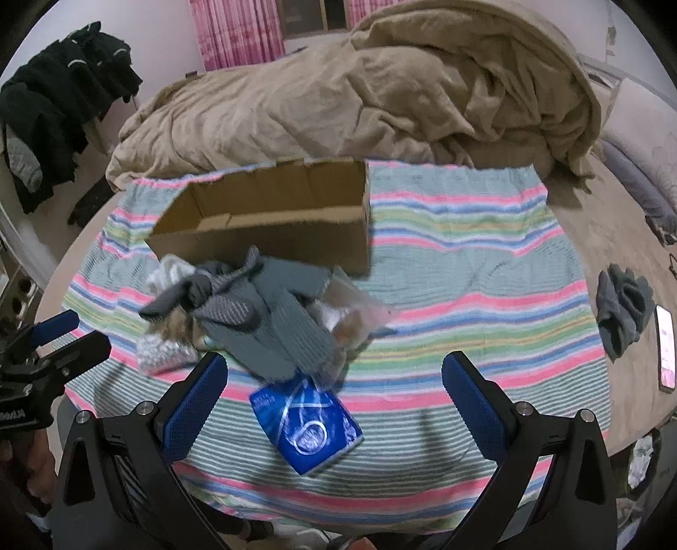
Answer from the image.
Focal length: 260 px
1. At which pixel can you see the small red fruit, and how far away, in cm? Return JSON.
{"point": null, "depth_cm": null}
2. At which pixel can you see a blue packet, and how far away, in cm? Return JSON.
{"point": [309, 427], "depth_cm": 16.0}
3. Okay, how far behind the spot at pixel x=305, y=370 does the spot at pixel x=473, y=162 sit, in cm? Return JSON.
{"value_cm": 21.8}
